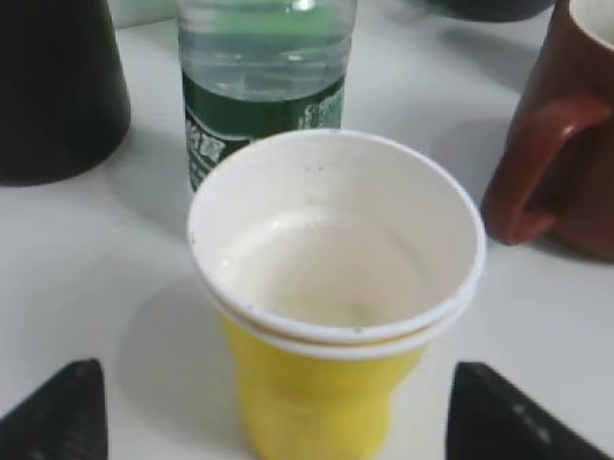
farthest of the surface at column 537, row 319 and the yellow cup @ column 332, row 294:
surface at column 537, row 319
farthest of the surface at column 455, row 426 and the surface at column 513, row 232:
surface at column 513, row 232
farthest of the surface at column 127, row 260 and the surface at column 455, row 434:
surface at column 127, row 260
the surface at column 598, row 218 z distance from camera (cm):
26.0
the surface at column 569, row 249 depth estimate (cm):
27.8
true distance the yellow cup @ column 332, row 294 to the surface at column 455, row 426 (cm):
8.3
